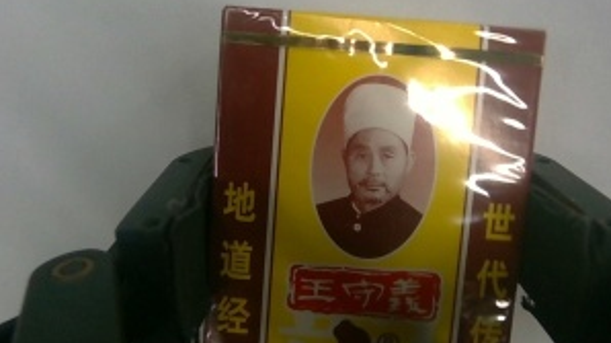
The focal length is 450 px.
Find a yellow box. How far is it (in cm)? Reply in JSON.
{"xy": [378, 214], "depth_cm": 7.3}
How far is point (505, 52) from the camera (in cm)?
7.0
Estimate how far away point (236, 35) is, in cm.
7.1
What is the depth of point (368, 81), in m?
0.071
